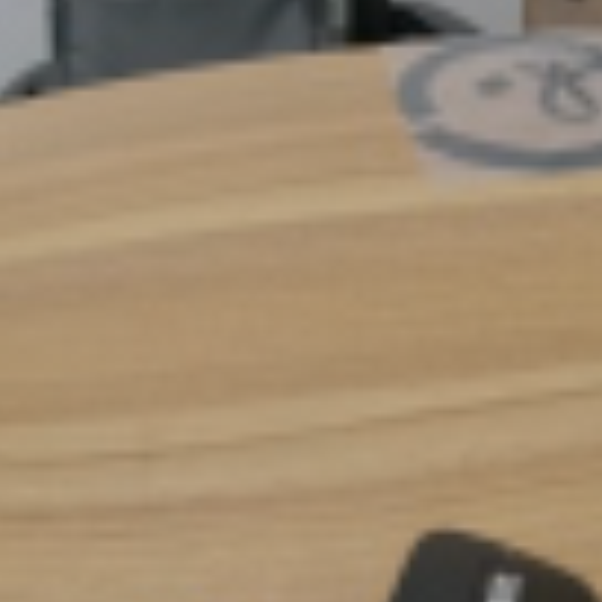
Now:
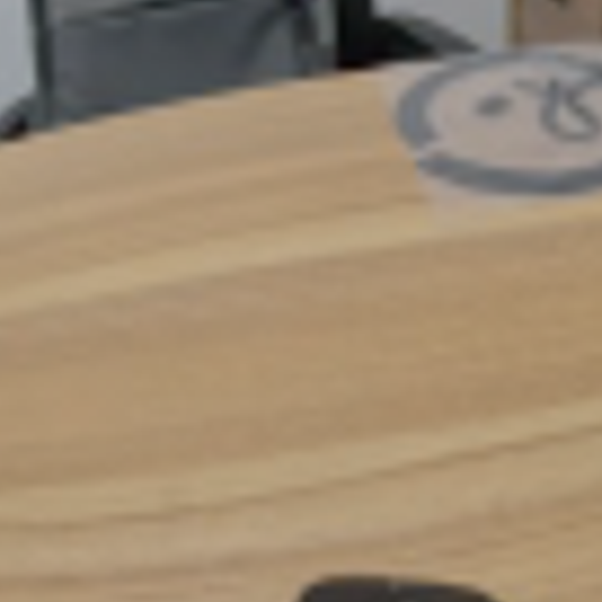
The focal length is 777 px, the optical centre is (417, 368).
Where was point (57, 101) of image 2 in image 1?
[70, 68]
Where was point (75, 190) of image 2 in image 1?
[78, 148]
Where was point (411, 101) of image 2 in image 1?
[412, 78]
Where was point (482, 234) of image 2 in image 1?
[472, 205]
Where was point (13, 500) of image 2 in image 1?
out of view
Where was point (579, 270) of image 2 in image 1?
[566, 242]
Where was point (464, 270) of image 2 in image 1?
[452, 237]
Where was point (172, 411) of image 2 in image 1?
[155, 358]
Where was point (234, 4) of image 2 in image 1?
out of view
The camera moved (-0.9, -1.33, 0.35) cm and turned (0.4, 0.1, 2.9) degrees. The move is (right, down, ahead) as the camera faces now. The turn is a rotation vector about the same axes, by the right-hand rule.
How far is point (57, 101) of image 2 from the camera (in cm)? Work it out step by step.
In image 1: (70, 68)
Lens distortion: too large to triangulate
Depth by eye ≈ 74.5 cm
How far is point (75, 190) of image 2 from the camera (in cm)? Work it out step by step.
In image 1: (78, 148)
Lens distortion: too large to triangulate
Depth by eye ≈ 41.2 cm
